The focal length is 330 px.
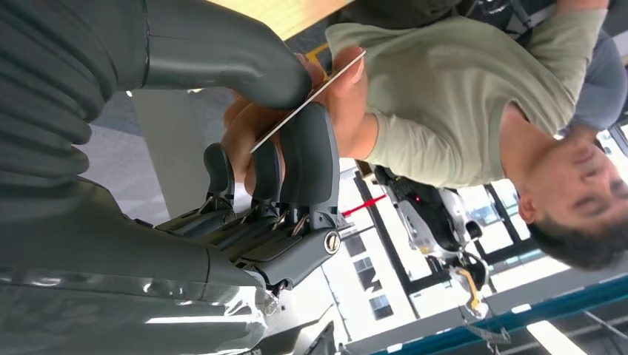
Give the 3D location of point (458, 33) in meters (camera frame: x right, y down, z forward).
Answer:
(0.252, -0.249, 0.573)

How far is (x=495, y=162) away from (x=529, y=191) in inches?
2.79

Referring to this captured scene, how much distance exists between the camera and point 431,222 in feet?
3.86

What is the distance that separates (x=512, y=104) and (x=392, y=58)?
0.23 metres

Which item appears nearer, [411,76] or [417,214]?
[411,76]

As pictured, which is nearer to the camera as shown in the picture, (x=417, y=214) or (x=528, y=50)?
(x=528, y=50)

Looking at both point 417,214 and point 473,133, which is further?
point 417,214

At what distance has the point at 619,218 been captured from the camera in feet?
1.51

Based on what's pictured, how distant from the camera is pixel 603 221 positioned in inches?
18.55

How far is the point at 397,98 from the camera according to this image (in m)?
0.63

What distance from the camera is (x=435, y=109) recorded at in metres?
0.59

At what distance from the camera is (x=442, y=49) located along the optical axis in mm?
584

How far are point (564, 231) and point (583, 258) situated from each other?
0.153 ft

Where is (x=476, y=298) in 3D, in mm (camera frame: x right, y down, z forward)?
(586, 441, 1189)

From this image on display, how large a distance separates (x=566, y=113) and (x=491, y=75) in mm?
136

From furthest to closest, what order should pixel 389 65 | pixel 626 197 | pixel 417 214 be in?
pixel 417 214 > pixel 389 65 > pixel 626 197

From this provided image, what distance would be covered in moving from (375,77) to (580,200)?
39.9 centimetres

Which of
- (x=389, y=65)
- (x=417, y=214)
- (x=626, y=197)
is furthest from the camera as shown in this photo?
(x=417, y=214)

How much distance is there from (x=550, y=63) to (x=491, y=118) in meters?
0.12

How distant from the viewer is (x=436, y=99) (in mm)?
585

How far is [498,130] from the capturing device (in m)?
0.56

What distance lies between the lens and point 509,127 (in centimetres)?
55.6

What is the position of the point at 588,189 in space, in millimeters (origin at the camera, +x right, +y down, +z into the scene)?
(403, 19, 482)
